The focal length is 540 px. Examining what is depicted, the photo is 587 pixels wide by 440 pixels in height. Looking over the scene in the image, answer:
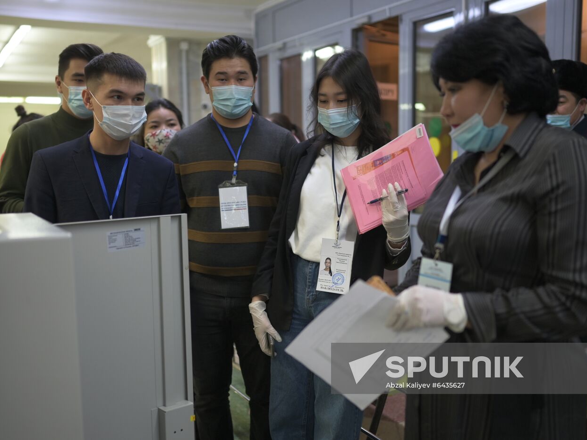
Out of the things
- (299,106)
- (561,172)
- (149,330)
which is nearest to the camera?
(561,172)

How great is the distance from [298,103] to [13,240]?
5688 millimetres

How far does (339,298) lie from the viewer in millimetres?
1063

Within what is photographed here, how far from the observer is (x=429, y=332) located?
109 cm

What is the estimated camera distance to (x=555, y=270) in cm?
100

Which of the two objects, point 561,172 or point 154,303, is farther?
point 154,303

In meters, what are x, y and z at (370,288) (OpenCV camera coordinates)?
(0.15, 0.13, 1.03)

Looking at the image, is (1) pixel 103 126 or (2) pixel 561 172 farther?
(1) pixel 103 126

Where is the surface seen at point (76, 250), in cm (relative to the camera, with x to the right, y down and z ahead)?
(-51, 7, 127)

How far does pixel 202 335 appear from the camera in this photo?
2100 millimetres

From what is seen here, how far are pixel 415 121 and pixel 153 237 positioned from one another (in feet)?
12.5

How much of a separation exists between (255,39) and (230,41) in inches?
206

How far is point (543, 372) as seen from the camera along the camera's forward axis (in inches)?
45.1

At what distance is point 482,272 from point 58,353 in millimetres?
856

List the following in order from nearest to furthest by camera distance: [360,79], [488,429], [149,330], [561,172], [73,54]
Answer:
[561,172] < [488,429] < [149,330] < [360,79] < [73,54]

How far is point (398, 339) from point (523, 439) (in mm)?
368

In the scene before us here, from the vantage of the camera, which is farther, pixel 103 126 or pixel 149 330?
pixel 103 126

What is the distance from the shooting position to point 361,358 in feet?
4.07

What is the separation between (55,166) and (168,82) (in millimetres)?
6394

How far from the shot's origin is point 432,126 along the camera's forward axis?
4.69 meters

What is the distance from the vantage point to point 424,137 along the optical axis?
1640mm

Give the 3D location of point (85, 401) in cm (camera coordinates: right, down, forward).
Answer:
(-50, 44, 132)

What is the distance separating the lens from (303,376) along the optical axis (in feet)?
6.00
